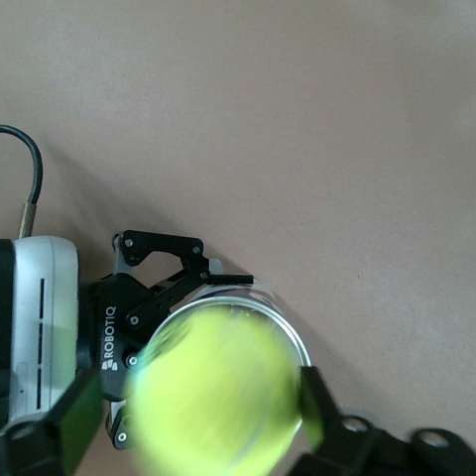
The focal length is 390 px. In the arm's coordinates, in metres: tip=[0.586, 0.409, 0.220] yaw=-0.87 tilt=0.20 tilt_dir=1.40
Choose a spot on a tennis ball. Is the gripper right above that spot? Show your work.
Tennis ball: at (213, 407)
Where the gripper would land: (200, 379)
Gap right in the image ≈ 0.008 m
Gap up in the image ≈ -0.006 m
Image right, in the arm's axes = (cos(yaw), sin(yaw)) = (cos(-0.87), sin(-0.87)) = (0.645, -0.764)
Image up, in the arm's axes = (-sin(yaw), cos(yaw)) = (0.764, 0.645)
Move = gap right * image right + gap up * image up = 0.008 * (0.645, -0.764) + (-0.006) * (0.764, 0.645) = (0.001, -0.010) m
Goal = tip + move = (0.586, 0.409) + (0.001, -0.010) = (0.587, 0.399) m
Distance to move = sqrt(0.001^2 + (-0.010)^2) = 0.010 m
Lined up (within 0.02 m)? 0.010 < 0.02, so yes
